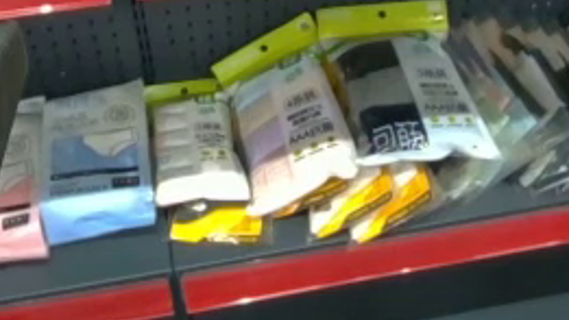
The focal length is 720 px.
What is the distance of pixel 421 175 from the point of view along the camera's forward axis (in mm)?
722

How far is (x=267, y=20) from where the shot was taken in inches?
33.60

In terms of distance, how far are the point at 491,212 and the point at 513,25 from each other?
0.915ft

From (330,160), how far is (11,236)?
329mm

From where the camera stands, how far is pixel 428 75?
0.77m

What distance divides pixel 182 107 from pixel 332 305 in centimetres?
43.2

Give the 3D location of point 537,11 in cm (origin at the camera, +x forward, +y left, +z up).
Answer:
(94.3, -32.9, 19.5)

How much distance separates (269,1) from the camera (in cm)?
83.6

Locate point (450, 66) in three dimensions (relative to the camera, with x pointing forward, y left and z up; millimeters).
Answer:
(793, -180, 104)

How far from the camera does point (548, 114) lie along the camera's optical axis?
30.96 inches

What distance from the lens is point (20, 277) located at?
72.6 cm

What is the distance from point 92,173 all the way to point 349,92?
28.5 centimetres

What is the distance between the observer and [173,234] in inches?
29.67

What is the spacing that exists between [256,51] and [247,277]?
26.3 centimetres

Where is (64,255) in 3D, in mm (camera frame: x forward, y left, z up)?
(740, 228, -98)

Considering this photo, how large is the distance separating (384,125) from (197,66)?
0.892 ft

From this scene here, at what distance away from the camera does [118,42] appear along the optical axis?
2.706 feet

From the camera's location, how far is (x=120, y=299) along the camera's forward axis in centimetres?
73.2
